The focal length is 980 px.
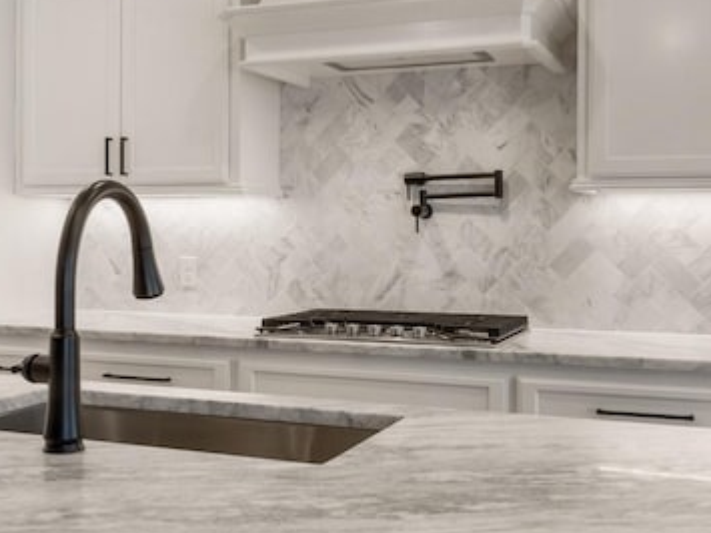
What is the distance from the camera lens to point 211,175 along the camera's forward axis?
347cm

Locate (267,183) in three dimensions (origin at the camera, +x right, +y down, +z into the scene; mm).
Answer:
(-331, -312, 3649)

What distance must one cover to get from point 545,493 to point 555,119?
244cm

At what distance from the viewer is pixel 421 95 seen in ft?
11.7

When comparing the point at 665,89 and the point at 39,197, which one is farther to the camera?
the point at 39,197

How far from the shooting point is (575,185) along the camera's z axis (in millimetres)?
3064

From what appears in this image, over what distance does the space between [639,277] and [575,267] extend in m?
0.21

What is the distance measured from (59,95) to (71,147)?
0.69 ft

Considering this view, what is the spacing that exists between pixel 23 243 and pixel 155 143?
0.79 metres

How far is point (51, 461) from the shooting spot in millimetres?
1277

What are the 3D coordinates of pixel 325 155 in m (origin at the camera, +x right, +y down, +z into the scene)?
(-0.12, -0.42, 3.70)

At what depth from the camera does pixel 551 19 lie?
3.05 metres

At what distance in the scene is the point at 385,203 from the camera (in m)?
3.63

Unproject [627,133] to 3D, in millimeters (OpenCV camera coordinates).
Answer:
(816, -401, 2984)

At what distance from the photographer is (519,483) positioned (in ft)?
3.94

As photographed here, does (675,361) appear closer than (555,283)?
Yes

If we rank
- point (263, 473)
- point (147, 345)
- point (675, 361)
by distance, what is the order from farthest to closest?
1. point (147, 345)
2. point (675, 361)
3. point (263, 473)

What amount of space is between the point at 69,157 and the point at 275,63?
1.00 m

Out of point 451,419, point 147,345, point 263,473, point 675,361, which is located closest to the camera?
point 263,473

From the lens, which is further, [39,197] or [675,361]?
[39,197]

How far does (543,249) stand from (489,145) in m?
0.41

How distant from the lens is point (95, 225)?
405 cm

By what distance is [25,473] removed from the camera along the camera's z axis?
1.22 metres
